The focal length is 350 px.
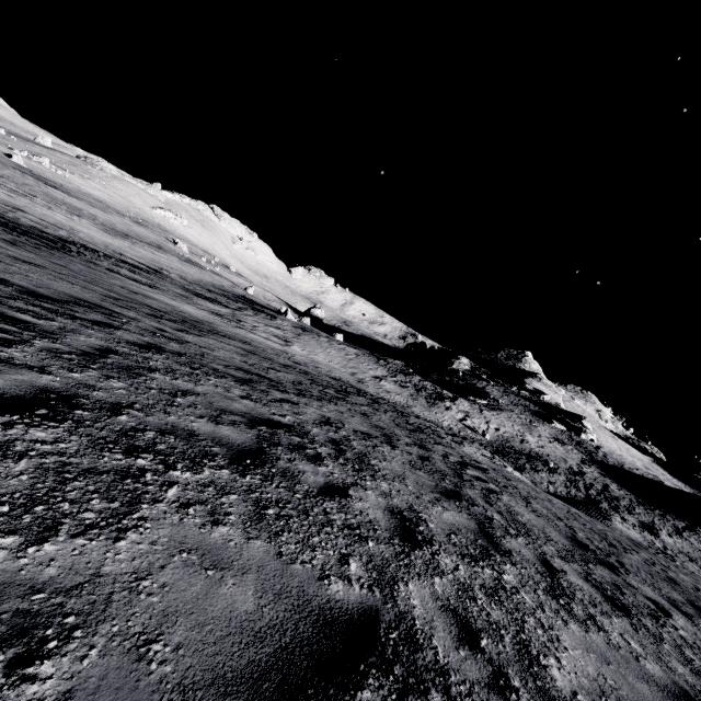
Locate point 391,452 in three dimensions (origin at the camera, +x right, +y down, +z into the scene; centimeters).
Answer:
(98, 244, 836)

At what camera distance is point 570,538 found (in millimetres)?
8797

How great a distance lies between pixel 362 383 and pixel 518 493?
13.7 m

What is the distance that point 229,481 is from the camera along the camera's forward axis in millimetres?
3385

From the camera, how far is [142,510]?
7.88 feet

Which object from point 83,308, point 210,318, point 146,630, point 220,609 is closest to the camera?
point 146,630

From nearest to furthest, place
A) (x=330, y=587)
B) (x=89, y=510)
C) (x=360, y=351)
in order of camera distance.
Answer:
(x=89, y=510), (x=330, y=587), (x=360, y=351)

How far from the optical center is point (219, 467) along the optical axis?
11.7 feet

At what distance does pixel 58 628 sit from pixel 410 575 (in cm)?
272

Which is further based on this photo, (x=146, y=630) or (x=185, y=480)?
(x=185, y=480)

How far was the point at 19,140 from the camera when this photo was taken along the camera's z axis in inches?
2891

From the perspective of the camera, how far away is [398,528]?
14.0 ft

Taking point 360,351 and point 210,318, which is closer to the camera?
point 210,318

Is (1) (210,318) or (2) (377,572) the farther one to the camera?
(1) (210,318)

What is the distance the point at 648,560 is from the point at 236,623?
49.8 ft

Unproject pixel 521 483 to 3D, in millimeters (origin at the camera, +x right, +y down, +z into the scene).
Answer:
(7336, 5695, 15000)

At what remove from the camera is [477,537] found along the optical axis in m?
5.42

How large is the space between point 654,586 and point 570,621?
656 cm

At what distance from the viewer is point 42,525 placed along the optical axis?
1912 millimetres

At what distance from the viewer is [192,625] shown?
1.76 m

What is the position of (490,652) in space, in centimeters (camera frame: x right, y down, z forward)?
(110, 237, 275)

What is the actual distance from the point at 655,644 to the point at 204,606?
20.2 ft

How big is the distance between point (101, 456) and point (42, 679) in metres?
1.77
